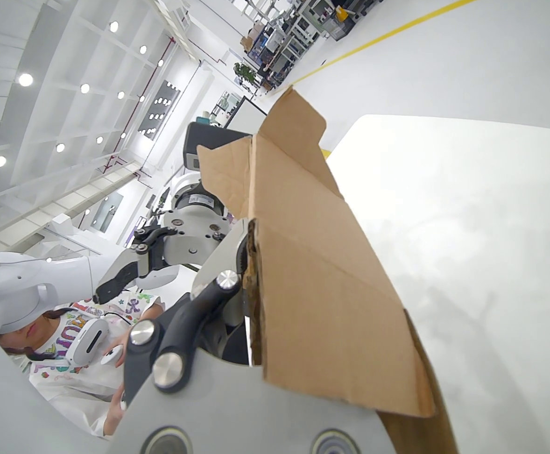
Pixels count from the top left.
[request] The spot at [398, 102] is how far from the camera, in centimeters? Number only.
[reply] 147.7
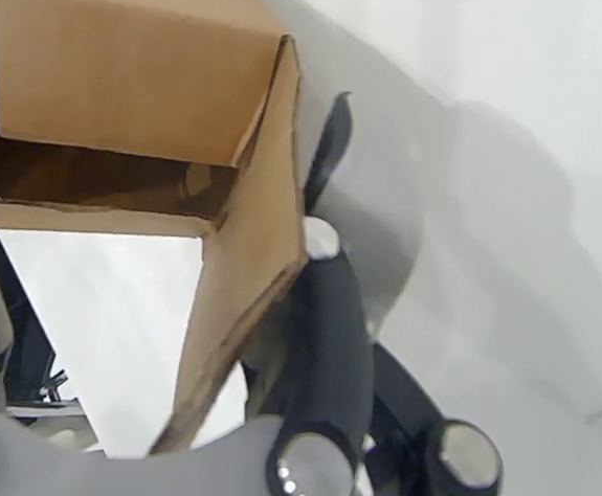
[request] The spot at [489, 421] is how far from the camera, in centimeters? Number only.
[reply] 17.2
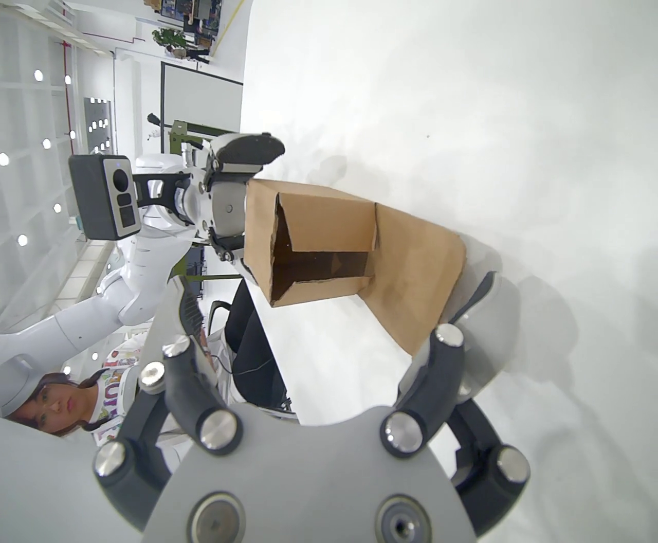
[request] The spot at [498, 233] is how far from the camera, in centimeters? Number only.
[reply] 11.2
